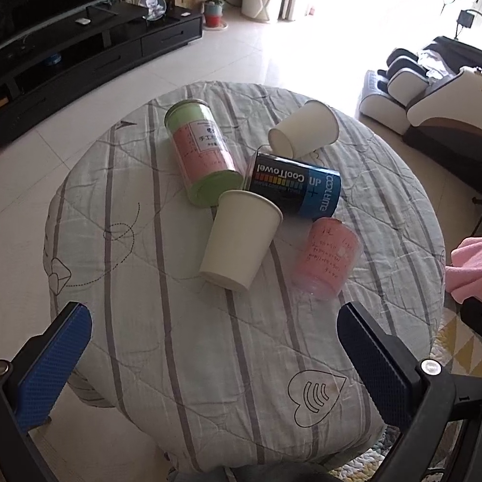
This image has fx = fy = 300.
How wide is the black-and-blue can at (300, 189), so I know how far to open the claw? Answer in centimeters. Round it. 6 cm
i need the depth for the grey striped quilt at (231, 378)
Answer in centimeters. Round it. 26 cm
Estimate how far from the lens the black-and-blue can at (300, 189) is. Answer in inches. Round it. 13 in
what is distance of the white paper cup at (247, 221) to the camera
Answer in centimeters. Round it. 29 cm
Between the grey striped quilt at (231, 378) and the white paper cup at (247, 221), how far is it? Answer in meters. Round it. 0.16 m
